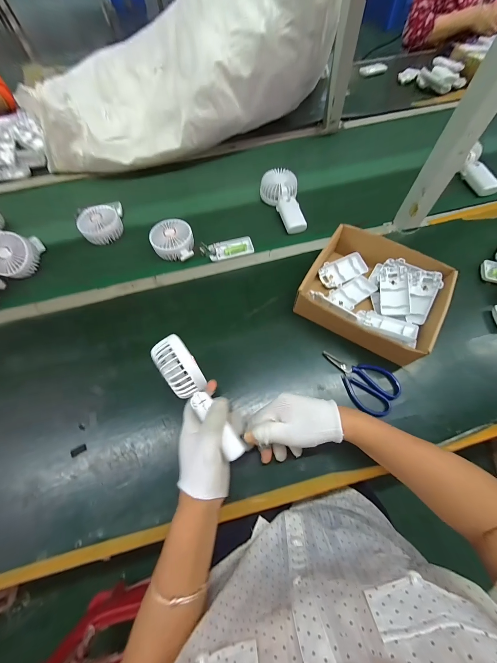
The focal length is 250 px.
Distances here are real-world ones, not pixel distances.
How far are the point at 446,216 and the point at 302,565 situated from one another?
700 millimetres

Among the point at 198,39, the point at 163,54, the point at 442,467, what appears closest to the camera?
the point at 442,467

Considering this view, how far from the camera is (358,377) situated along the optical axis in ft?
1.34

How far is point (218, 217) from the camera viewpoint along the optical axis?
66.8cm

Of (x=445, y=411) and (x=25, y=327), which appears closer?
(x=445, y=411)

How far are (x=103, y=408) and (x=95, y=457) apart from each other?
0.235 ft

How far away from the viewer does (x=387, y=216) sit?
0.53 metres

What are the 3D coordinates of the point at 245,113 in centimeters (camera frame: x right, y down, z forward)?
(-0.7, -57.4, 66.1)

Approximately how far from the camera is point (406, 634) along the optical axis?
0.621 feet

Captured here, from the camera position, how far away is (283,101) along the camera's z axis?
662 mm

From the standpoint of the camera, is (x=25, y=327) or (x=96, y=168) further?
(x=96, y=168)

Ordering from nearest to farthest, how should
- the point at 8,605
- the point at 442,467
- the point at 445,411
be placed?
1. the point at 442,467
2. the point at 445,411
3. the point at 8,605

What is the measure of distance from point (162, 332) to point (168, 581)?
321 millimetres

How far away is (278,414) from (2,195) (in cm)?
92.9

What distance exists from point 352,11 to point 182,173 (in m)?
0.51

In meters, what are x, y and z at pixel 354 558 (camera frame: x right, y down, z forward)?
(0.129, 0.277, 0.306)

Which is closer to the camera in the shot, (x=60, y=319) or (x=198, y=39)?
(x=60, y=319)

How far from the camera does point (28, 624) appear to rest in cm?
81.0

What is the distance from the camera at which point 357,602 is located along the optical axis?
22.7cm

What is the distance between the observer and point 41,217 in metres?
0.73

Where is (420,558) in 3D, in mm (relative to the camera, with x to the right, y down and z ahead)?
(266, 351, 388)

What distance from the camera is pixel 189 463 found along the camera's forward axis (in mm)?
302

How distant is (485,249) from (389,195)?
22.0 centimetres
